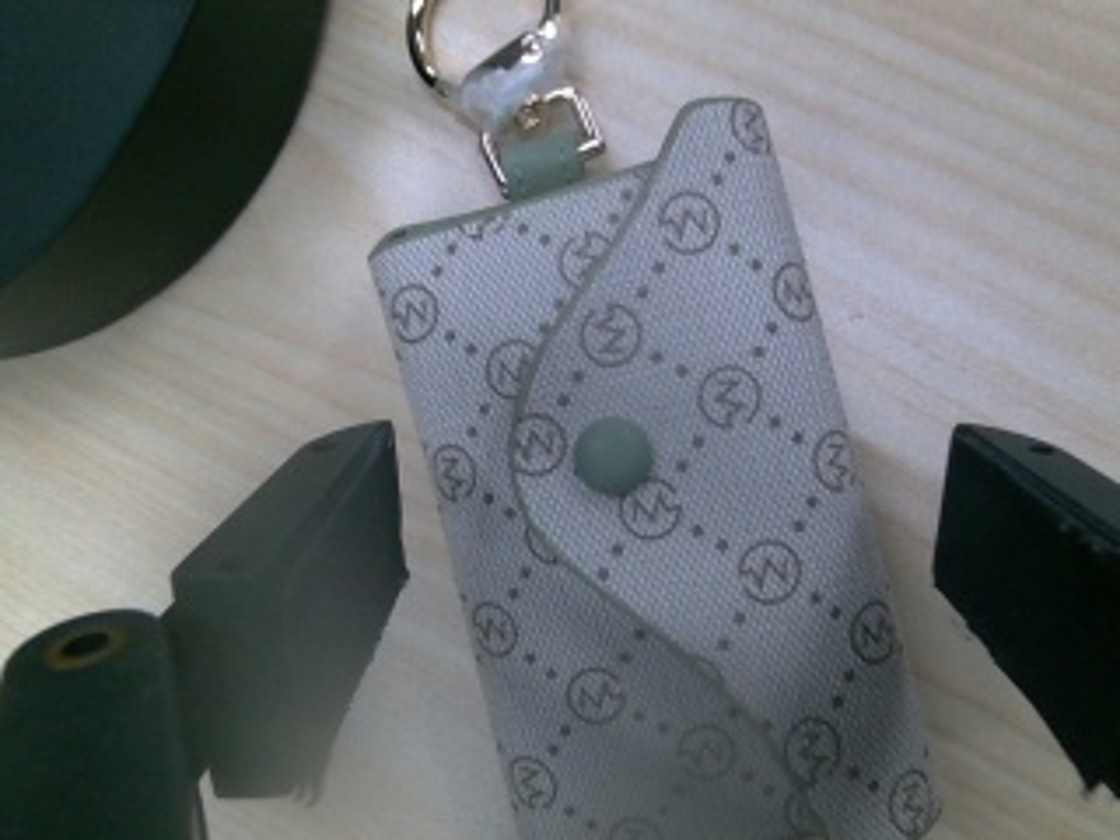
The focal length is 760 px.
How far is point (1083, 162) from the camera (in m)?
0.118
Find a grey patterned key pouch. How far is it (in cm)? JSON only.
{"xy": [603, 316], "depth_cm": 10.1}
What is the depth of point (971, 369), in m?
0.121
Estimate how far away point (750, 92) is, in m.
0.123
